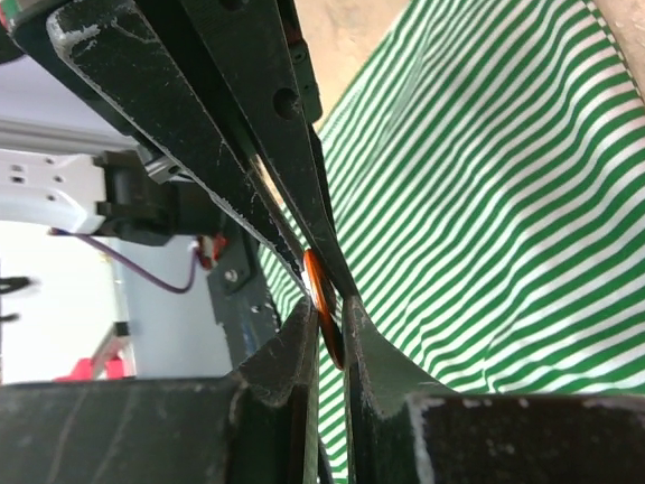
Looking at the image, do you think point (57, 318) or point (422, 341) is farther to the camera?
point (57, 318)

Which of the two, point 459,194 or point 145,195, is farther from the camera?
point 145,195

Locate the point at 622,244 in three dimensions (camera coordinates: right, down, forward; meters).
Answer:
(0.136, 0.001, 0.194)

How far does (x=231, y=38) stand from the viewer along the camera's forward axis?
0.374 ft

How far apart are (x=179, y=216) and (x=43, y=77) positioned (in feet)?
1.182

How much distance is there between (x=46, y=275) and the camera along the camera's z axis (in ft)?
6.612

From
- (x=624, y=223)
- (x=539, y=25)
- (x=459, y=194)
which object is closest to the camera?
(x=624, y=223)

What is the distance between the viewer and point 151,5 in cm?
11.1

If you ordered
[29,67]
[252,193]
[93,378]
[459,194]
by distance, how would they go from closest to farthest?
[252,193]
[459,194]
[29,67]
[93,378]

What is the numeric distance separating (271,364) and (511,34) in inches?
9.27

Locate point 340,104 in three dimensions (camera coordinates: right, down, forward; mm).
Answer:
(16, -114, 368)

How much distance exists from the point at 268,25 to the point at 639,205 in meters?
0.171

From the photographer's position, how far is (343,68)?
1.217 ft

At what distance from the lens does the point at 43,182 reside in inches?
15.27

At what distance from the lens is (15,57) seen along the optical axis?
0.654 feet

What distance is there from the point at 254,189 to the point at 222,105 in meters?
0.027

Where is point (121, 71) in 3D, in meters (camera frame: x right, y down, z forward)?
(-0.049, -0.042, 0.109)

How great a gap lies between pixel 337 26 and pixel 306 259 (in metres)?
0.296

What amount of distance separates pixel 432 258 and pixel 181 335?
47.3cm

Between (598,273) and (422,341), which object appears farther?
(422,341)

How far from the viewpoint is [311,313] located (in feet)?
0.436

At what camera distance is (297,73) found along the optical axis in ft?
0.445

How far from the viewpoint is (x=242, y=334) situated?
500mm
